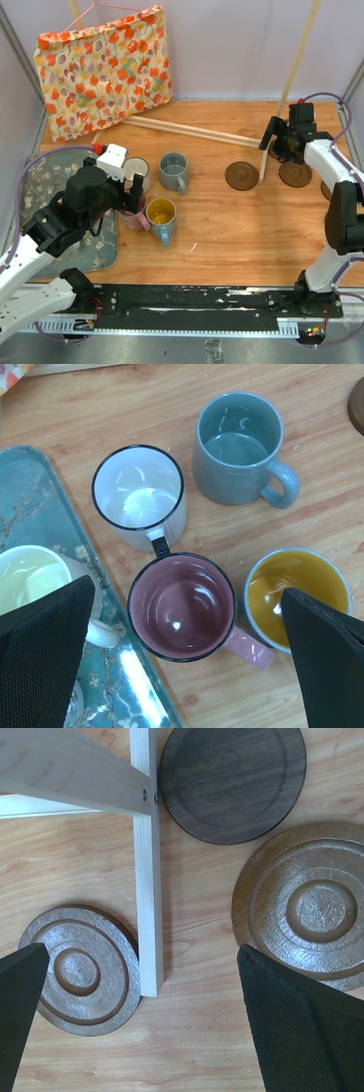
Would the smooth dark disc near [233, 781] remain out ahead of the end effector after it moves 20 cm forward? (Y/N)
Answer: N
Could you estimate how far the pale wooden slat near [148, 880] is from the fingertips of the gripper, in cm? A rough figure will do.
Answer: Distance is 8 cm.
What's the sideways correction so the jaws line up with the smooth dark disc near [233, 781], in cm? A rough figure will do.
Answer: Looks like 6 cm to the right.
